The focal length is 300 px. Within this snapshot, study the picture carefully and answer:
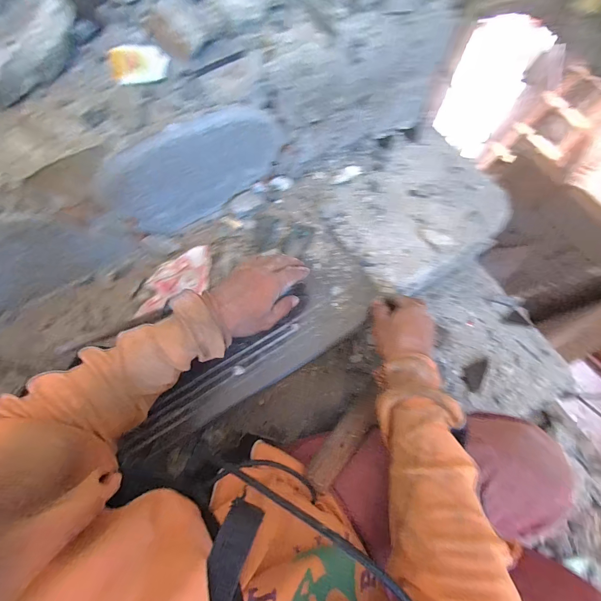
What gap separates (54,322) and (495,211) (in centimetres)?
71.9

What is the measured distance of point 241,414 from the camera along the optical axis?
574 millimetres

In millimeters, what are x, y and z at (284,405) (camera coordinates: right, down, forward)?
(-31, 199, 573)

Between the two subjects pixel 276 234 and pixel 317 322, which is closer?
pixel 317 322

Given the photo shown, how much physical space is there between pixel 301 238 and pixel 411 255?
179 millimetres

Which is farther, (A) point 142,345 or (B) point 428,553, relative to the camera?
(A) point 142,345

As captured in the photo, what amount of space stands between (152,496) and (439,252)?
0.484m

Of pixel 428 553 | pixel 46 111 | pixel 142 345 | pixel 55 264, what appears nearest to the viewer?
pixel 428 553

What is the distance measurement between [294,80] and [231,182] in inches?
6.53

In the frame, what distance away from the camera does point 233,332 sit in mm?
342

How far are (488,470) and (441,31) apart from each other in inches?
23.77

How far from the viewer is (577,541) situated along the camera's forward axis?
70.8 cm

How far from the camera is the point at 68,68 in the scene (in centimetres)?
36.3

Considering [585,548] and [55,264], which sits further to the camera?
[585,548]

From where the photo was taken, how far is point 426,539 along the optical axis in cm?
25.7

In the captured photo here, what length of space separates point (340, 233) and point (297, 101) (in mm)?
195

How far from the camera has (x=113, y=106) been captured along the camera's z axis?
1.148ft

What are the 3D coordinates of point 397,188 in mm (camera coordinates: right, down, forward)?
(166, -193, 521)

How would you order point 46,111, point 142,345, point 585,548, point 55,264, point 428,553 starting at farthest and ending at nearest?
1. point 585,548
2. point 55,264
3. point 46,111
4. point 142,345
5. point 428,553

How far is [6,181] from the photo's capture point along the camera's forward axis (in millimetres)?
325

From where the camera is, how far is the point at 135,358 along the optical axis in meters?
0.306

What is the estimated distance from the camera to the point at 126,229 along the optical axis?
446 mm

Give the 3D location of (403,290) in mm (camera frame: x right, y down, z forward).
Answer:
(167, -16, 487)
